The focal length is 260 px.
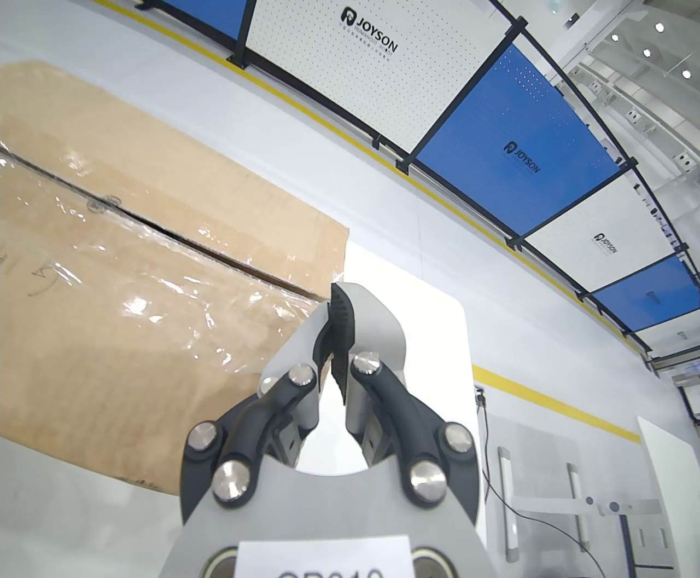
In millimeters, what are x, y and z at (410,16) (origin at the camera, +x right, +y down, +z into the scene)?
(420, -1651, 1516)

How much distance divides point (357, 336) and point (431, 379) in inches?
16.63

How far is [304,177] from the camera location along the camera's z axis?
1.63 meters

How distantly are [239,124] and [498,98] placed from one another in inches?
70.56

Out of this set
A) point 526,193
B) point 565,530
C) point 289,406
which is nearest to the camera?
point 289,406

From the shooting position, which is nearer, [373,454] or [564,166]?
[373,454]

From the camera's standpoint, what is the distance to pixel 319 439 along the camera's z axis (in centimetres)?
33.1

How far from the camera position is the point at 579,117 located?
1.81 metres

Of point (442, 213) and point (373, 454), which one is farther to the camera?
point (442, 213)

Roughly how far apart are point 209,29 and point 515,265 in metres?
3.25

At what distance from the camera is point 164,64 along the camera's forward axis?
1563 millimetres

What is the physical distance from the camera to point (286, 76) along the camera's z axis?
1911 mm

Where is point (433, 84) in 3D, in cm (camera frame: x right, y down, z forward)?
(63.7, -140.7, 178.5)

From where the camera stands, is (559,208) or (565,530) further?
(559,208)

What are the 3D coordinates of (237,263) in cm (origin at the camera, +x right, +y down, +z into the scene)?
(-7.4, -1.5, 18.6)

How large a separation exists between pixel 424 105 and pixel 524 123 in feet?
2.53

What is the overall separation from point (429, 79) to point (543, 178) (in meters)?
1.31

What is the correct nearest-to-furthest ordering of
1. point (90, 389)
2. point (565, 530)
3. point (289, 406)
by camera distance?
1. point (289, 406)
2. point (90, 389)
3. point (565, 530)

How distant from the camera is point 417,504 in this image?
5.4 centimetres

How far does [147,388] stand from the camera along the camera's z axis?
0.440 ft

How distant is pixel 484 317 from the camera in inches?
74.10

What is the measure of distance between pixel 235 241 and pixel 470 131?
239.5cm

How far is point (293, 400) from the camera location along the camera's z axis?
0.08 metres
